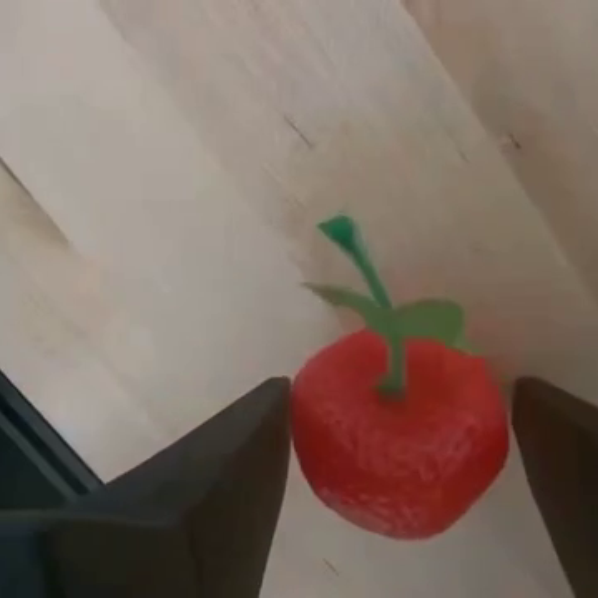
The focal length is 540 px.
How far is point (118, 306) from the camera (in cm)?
14.2
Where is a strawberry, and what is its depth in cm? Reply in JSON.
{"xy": [399, 427], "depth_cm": 9.3}
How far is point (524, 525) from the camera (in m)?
0.134
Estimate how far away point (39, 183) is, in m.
0.132
